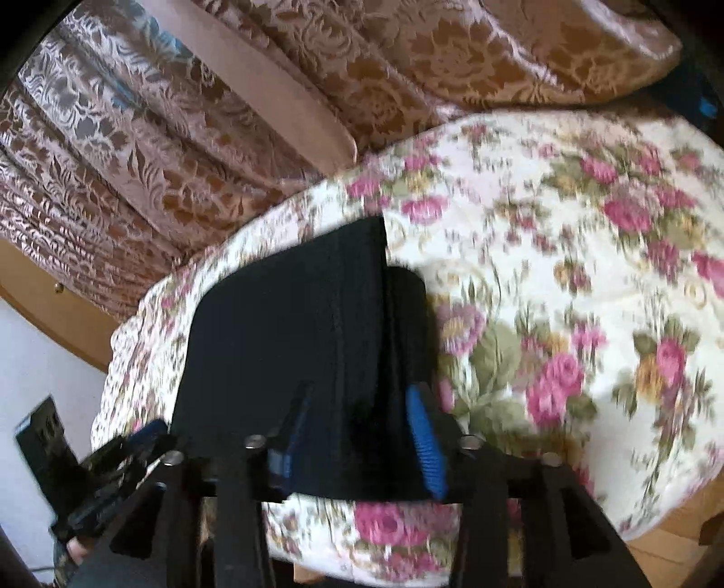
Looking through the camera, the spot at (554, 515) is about 4 cm away.
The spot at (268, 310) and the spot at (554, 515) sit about 25 cm from each other.
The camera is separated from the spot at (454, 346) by 22 cm.
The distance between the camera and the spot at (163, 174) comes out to 44 cm.
